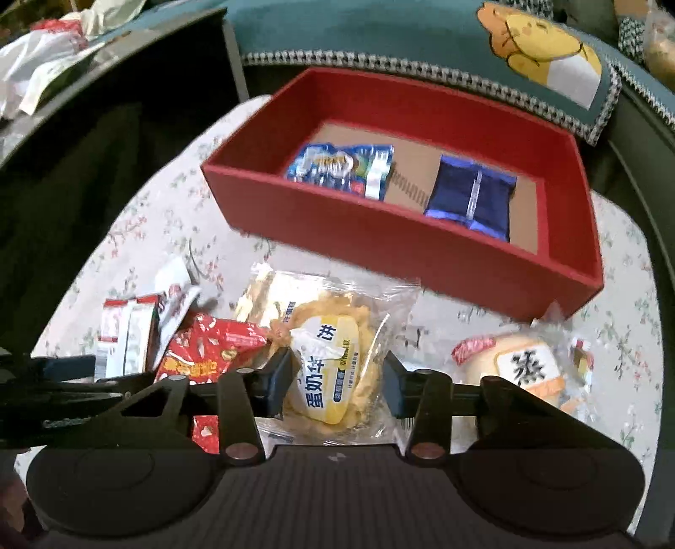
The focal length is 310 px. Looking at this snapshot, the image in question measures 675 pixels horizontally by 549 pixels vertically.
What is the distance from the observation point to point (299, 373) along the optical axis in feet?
0.434

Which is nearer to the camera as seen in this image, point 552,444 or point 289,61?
point 552,444

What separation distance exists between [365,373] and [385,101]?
276 mm

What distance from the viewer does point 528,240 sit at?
0.778ft

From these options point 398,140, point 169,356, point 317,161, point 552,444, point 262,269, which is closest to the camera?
point 552,444

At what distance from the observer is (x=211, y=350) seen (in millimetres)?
186

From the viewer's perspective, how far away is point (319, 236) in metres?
0.220

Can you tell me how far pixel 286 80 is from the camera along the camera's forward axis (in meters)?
0.495

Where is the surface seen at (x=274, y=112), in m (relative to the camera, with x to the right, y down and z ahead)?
(-0.057, -0.158, 0.253)

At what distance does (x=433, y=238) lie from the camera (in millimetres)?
174

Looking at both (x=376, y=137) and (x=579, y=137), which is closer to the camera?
(x=376, y=137)

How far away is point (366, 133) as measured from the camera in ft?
1.037

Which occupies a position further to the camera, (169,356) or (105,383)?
(169,356)

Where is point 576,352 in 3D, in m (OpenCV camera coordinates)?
(0.170, 0.047, 0.172)

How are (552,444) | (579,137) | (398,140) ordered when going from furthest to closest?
(579,137) > (398,140) > (552,444)

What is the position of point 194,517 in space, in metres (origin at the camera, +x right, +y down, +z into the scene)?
(-0.022, 0.036, 0.036)

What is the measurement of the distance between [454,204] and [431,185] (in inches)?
1.53

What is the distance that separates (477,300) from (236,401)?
180 mm

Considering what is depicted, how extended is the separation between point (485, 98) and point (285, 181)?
17.01 inches

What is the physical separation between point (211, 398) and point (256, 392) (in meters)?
0.016

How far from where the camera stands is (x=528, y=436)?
0.054 m

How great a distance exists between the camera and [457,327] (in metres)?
0.207

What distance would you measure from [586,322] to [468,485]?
237 millimetres
